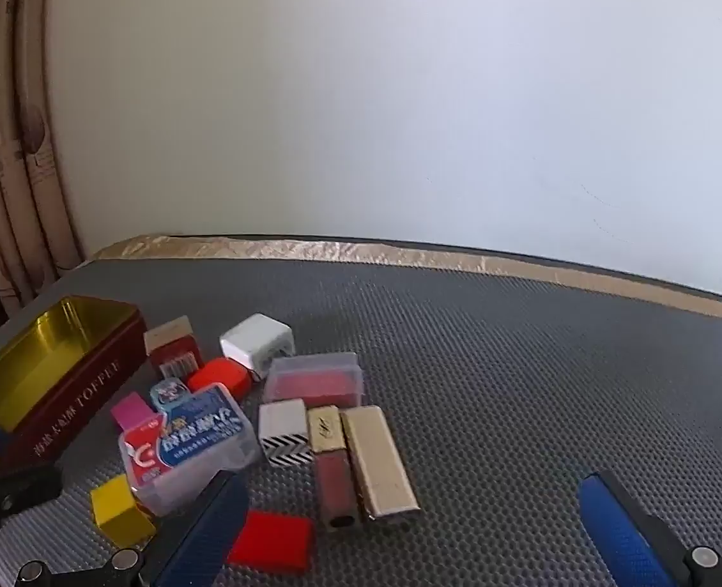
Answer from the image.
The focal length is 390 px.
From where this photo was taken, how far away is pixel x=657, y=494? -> Approx. 0.151 meters
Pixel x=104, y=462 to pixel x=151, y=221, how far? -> Approx. 0.646 meters
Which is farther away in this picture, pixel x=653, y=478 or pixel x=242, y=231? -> Pixel x=242, y=231
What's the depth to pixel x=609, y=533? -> Approx. 0.070 meters
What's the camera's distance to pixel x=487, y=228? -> Approx. 0.539 meters
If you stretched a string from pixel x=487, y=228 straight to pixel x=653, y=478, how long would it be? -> Approx. 0.428 meters
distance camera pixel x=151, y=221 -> Approx. 0.762 meters
